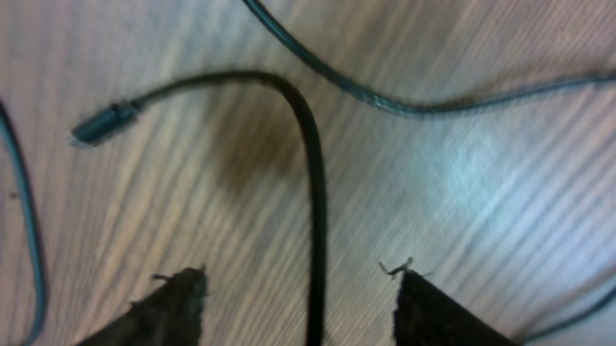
the spot at pixel (225, 70) depth value = 5.1 inches
deeper object, the spot at pixel (146, 238) vs the spot at pixel (124, 25) = the spot at pixel (146, 238)
the spot at pixel (189, 149) depth value = 5.6 inches
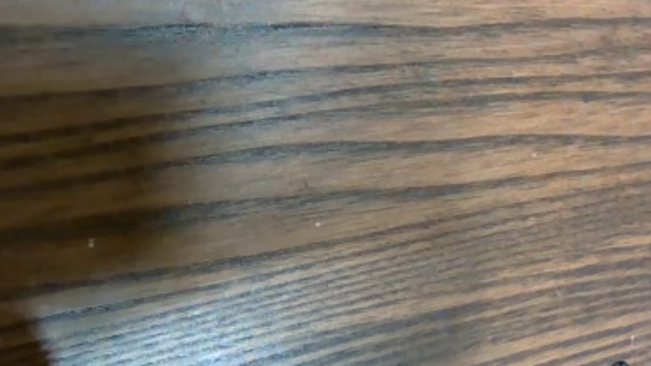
the spot at pixel (502, 119) depth value = 4.8 inches
deeper object, the spot at pixel (596, 203) vs the spot at pixel (193, 313) = the spot at pixel (596, 203)
the spot at pixel (246, 81) depth value = 3.9 inches
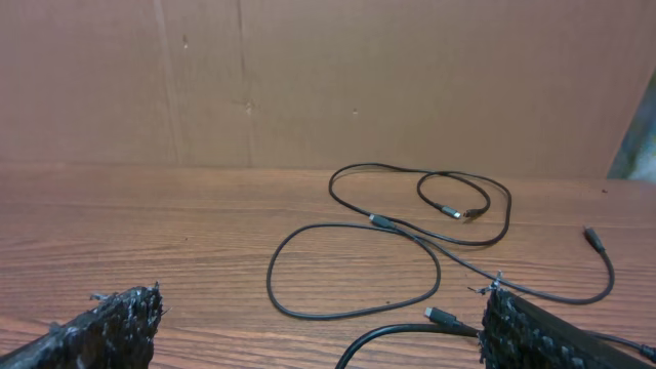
the spot at pixel (581, 34) depth value = 20.4 inches
the spot at pixel (270, 174) depth value = 24.2 inches
